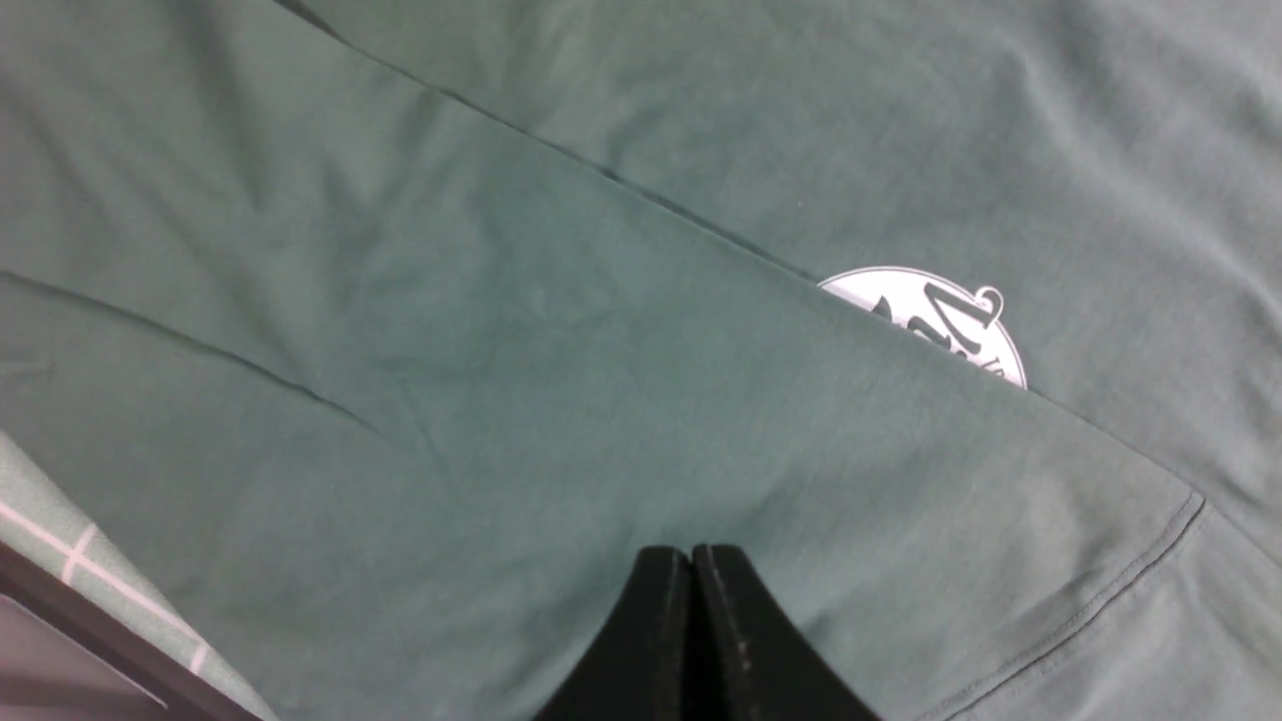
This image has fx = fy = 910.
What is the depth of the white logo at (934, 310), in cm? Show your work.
Actual span ≈ 1.8 cm
Edges: (922, 336), (950, 280)
Span in pixels = √((950 - 922)² + (336 - 280)²) = 63 px
Distance from the camera = focal length × actual span / span in pixels = 910 × 1.8 / 63 = 26.0 cm
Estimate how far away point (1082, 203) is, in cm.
26.8
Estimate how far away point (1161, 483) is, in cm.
26.6
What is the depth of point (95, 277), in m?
0.275
